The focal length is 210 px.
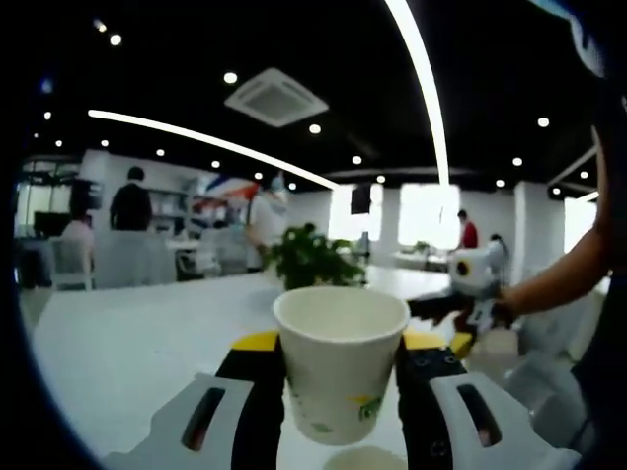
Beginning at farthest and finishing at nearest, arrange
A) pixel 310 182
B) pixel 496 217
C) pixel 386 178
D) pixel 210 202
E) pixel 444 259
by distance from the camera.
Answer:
1. pixel 310 182
2. pixel 386 178
3. pixel 210 202
4. pixel 496 217
5. pixel 444 259

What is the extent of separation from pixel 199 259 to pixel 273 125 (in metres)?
2.009

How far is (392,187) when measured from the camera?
5.284 meters

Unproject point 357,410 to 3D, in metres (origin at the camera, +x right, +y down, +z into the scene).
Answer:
(0.019, 0.087, 0.076)

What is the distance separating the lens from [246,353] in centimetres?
8.4

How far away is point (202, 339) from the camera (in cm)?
45.5

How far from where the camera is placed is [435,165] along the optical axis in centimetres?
382.6

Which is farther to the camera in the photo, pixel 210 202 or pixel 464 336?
pixel 210 202

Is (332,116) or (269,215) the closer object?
(269,215)

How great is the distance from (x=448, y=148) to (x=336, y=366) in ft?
13.762

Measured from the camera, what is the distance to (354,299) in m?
0.119

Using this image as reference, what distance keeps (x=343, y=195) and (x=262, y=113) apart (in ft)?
13.502

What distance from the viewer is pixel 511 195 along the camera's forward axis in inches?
130.09

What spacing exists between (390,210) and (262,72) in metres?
4.596

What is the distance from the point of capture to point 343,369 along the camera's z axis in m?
0.072

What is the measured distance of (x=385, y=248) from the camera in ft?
17.085

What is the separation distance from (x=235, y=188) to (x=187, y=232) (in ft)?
6.184

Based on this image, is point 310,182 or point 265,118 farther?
point 310,182

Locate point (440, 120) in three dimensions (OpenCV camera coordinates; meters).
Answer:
(1.509, -1.425, 1.947)

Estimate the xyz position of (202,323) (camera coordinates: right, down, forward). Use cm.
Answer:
(-35.1, 26.7, 54.8)

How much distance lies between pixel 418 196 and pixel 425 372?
5.531m

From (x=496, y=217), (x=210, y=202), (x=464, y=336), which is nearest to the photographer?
(x=464, y=336)

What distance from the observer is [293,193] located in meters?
6.819
